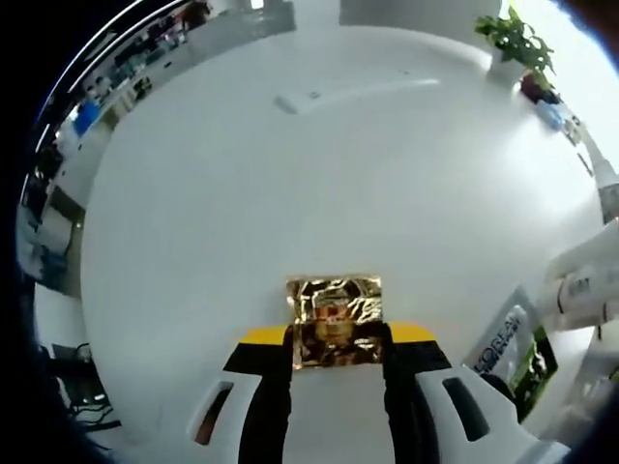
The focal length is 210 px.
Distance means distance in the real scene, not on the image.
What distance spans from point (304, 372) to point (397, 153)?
0.20m

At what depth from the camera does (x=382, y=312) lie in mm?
129

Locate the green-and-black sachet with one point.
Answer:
(513, 353)

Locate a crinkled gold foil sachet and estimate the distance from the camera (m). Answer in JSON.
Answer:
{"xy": [337, 319], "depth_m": 0.125}

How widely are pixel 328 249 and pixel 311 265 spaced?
0.053 ft

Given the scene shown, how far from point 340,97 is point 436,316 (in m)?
0.27

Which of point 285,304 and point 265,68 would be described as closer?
point 285,304

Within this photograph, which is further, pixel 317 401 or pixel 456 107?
pixel 456 107

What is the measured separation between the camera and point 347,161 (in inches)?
6.95

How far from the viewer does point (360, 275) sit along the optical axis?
0.14 meters

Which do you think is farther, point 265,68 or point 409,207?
point 265,68

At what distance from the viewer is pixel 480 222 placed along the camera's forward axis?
0.504 feet

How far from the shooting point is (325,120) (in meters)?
0.20

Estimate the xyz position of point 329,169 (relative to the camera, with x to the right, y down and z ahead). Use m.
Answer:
(0.000, -0.060, 0.173)

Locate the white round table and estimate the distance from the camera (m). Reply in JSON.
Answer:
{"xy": [291, 174], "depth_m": 0.172}

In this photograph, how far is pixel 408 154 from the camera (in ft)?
0.59

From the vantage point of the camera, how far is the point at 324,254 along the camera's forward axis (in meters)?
0.14

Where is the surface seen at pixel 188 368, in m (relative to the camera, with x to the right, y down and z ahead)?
(-0.114, 0.106, 0.110)

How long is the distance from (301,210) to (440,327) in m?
0.14

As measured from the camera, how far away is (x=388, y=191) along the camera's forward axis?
16.4 centimetres
